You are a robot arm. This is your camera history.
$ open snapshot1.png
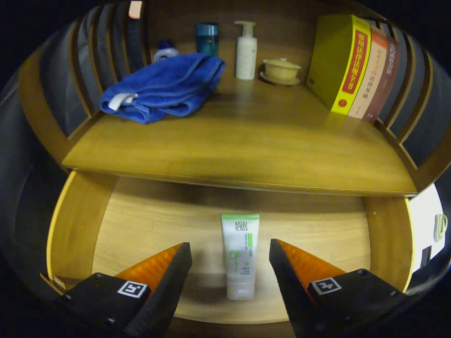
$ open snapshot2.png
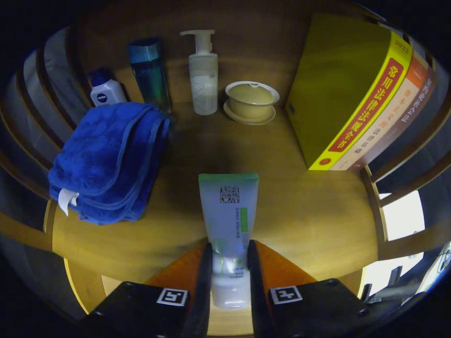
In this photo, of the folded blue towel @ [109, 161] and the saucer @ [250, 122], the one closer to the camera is the folded blue towel.
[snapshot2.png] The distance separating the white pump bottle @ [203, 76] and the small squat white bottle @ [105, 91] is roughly 179 millimetres.
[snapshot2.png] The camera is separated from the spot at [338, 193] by 228 millimetres.
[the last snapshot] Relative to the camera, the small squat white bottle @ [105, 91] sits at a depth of 221 millimetres.
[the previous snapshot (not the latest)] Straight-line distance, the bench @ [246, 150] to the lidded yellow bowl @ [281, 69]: 278 millimetres.
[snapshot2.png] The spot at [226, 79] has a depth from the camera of 282 millimetres.
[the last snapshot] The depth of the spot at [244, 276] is 111 millimetres.
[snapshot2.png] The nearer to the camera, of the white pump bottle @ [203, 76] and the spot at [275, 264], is the spot at [275, 264].
